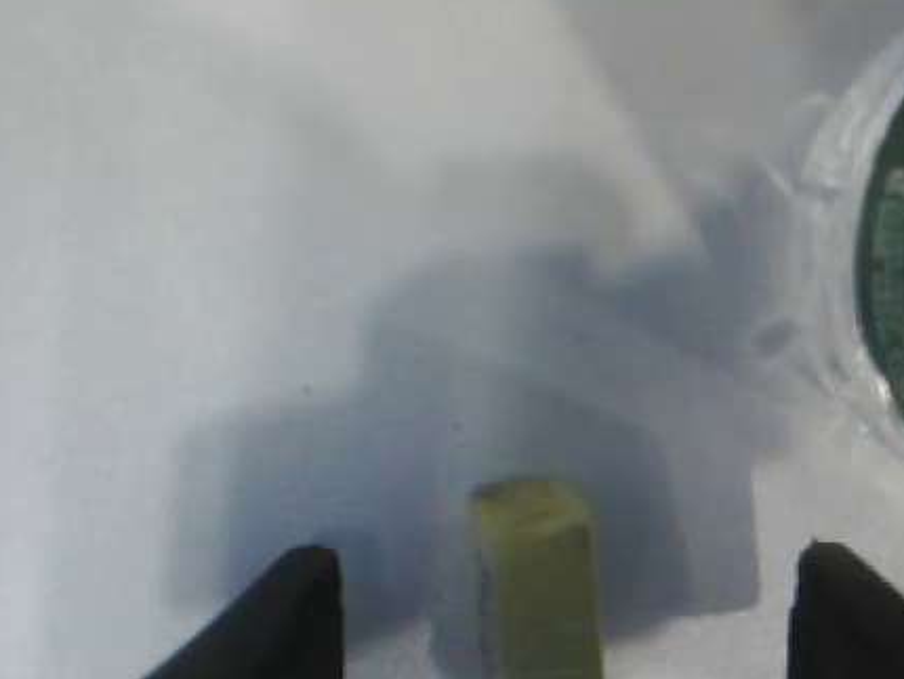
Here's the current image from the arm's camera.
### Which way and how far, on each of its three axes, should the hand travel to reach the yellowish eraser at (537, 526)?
0.4 cm to the left; 1.6 cm up; 0.6 cm back

